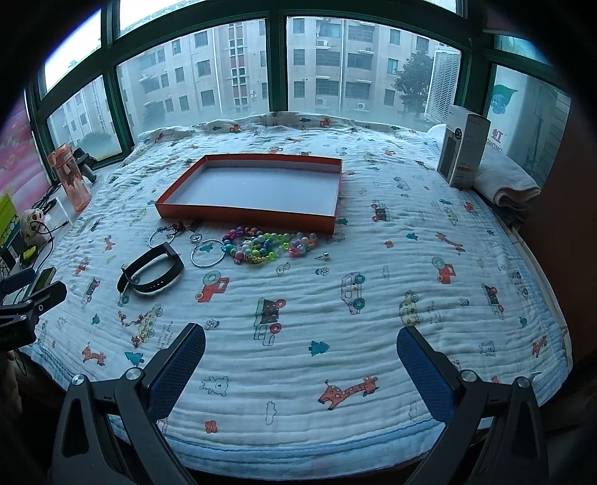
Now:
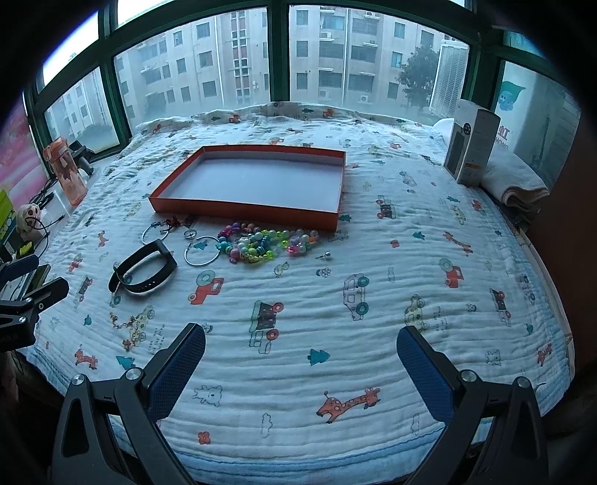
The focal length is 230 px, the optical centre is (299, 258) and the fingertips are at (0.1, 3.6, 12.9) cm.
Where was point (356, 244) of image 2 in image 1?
[352, 245]
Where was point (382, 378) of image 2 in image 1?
[380, 367]
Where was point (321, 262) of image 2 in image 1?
[319, 262]
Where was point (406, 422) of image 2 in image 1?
[404, 409]
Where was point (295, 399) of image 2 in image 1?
[298, 387]
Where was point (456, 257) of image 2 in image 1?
[449, 255]
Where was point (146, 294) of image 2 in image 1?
[154, 293]
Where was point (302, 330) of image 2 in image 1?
[303, 324]
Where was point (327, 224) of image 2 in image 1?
[325, 227]
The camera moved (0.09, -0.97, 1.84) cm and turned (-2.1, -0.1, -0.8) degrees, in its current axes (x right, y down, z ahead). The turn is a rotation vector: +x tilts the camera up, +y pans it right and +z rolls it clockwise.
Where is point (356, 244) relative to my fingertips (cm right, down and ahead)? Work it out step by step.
Same point in image 1: (352, 245)
Lens distortion: small
Corrected for the turn = (352, 245) rotated by (2.1, 0.1, 0.8) degrees = (353, 237)
Disparity in y = 237 − 244 = -7 px, too small to triangulate
Depth by eye ≈ 27.4 cm
Right of the camera = (x − centre x) × depth ÷ focal length = (356 − 299) × 27.4 ÷ 230 = 6.8 cm
Down from the camera = (y − centre y) × depth ÷ focal length = (244 − 258) × 27.4 ÷ 230 = -1.7 cm
From the fingertips = (right, down, depth) − fingertips = (6.8, -1.7, 27.4) − (0.1, 3.6, 12.9) = (6.7, -5.3, 14.5) cm
Is that point where the fingertips would close? no
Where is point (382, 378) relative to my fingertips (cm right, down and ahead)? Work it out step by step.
Same point in image 1: (380, 367)
Lens distortion: too large to triangulate
Depth by eye ≈ 17.1 cm
Right of the camera ≈ 7.2 cm
Down from the camera ≈ 10.5 cm
From the fingertips = (right, down, depth) − fingertips = (7.2, 10.5, 17.1) − (0.1, 3.6, 12.9) = (7.1, 6.9, 4.2) cm
Is that point where the fingertips would close? no
